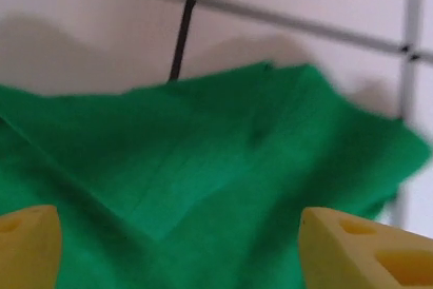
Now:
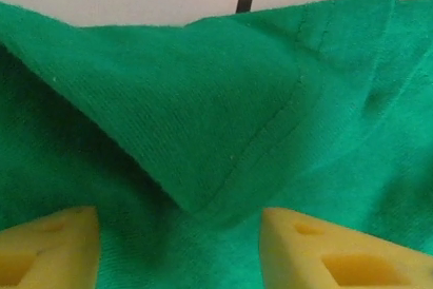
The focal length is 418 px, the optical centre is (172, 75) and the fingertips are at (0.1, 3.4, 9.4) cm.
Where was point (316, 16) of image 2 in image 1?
[210, 83]
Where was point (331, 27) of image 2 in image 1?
[218, 90]
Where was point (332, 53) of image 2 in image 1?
[220, 107]
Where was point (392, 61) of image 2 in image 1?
[266, 110]
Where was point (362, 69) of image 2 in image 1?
[242, 117]
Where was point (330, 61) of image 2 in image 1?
[218, 113]
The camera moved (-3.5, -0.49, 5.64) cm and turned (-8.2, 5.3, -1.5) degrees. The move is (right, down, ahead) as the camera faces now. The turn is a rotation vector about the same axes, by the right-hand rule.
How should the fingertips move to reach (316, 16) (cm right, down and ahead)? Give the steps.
Same point in image 1: (210, 83)
Lens distortion: small
Corrected for the turn = (210, 83) rotated by (8.2, -5.3, 1.5) degrees = (172, 23)
Disparity in x = 172 - 316 = -144 px
Pixels from centre = 172 - 172 = 0 px
Depth = (focal length * move right - pixels from centre * move ahead) / disparity = (418 * (-3.5) - 0 * 5.64) / (-144) = (-1463 - 0) / (-144) = -1463 / (-144) = 10.2 cm
Right of the camera = (x - centre x) * depth / focal length = (316 - 172) * 10.2 / 418 = 3.5 cm
Down from the camera = (y - centre y) * depth / focal length = (16 - 75) * 10.2 / 418 = -1.4 cm
Offset = (right, down, depth) - fingertips = (3.5, -1.4, 10.2) - (0.1, 3.4, 9.4) = (3.4, -4.8, 0.8) cm
Between the fingers? no
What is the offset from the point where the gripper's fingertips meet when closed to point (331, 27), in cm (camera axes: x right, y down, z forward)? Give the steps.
Same point in image 1: (218, 90)
Lens distortion: small
Corrected for the turn = (218, 90) rotated by (8.2, -5.3, 1.5) degrees = (180, 31)
Disparity in x = 180 - 331 = -151 px
Pixels from centre = 180 - 172 = 8 px
Depth = (focal length * move right - pixels from centre * move ahead) / disparity = (418 * (-3.5) - 8 * 5.64) / (-151) = (-1463 - 45.12) / (-151) = -1508.12 / (-151) = 10.0 cm
Right of the camera = (x - centre x) * depth / focal length = (331 - 172) * 10.0 / 418 = 3.8 cm
Down from the camera = (y - centre y) * depth / focal length = (27 - 75) * 10.0 / 418 = -1.1 cm
Offset = (right, down, depth) - fingertips = (3.8, -1.1, 10.0) - (0.1, 3.4, 9.4) = (3.7, -4.5, 0.6) cm
Between the fingers? no
